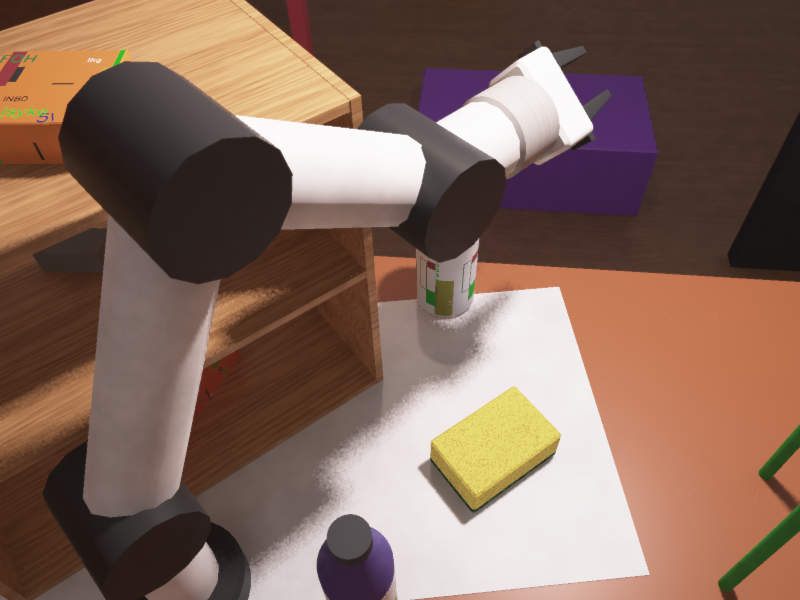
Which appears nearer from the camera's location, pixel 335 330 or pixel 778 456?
pixel 778 456

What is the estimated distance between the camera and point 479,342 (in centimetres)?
75.2

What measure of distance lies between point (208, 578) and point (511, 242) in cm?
152.7

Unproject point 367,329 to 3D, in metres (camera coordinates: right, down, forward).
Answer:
(-0.031, 0.028, 0.660)

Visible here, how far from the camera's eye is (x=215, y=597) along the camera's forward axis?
556 millimetres

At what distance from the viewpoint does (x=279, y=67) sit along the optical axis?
479mm

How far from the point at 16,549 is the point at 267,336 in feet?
0.996

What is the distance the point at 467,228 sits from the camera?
1.488ft

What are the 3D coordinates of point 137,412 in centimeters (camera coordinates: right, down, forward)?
(-14.3, 6.1, 37.5)

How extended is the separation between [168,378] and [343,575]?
192mm

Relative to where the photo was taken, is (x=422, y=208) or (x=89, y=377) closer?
(x=422, y=208)

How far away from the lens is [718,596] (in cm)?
58.1

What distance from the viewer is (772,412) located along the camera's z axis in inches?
27.17

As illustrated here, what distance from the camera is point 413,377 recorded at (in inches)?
28.58

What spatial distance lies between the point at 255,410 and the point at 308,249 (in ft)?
0.637

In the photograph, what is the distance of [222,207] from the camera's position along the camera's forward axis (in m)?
0.306
